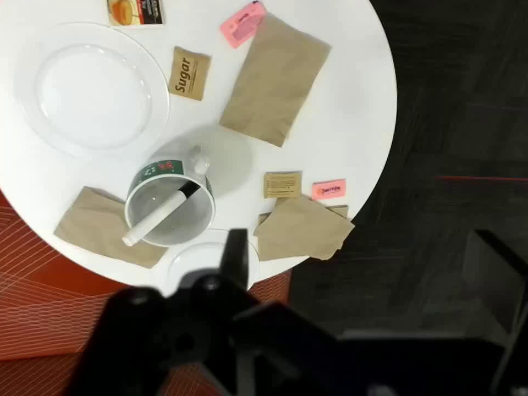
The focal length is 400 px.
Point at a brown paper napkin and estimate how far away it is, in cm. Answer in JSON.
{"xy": [89, 225], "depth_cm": 63.9}
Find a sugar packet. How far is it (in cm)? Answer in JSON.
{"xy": [189, 75], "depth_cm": 54.9}
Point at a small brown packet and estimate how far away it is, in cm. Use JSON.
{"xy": [282, 185], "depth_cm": 67.7}
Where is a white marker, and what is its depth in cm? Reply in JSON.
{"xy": [158, 216], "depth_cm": 57.0}
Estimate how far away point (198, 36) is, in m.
0.529
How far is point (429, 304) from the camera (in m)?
2.116
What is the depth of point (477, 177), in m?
1.711
